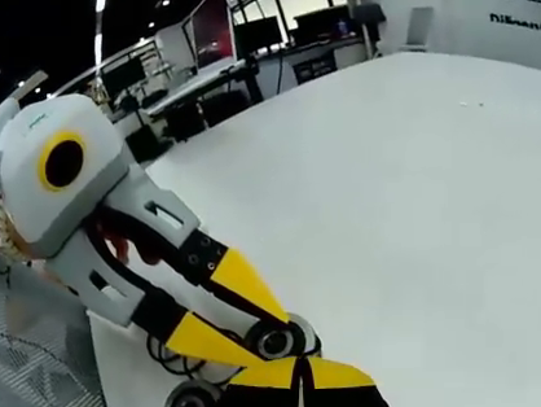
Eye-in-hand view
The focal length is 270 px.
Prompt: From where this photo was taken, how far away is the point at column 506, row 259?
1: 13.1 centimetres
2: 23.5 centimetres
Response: 1

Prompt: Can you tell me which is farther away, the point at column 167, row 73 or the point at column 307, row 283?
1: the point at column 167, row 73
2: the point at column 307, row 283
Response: 1

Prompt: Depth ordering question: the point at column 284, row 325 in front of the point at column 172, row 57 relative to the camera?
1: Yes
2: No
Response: 1

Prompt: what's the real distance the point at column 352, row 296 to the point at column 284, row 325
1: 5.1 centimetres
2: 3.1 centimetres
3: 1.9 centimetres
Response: 1

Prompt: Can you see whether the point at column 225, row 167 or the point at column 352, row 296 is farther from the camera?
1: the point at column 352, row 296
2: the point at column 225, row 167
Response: 2

